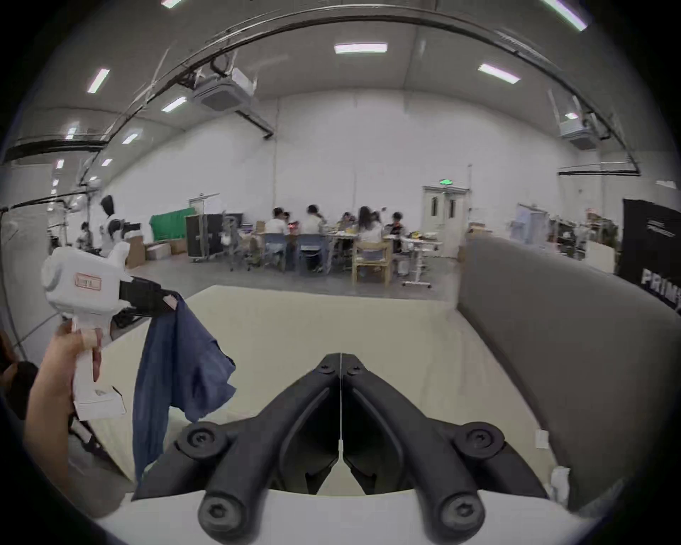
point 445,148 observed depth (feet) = 16.0
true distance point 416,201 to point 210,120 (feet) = 27.5
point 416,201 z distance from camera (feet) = 18.0
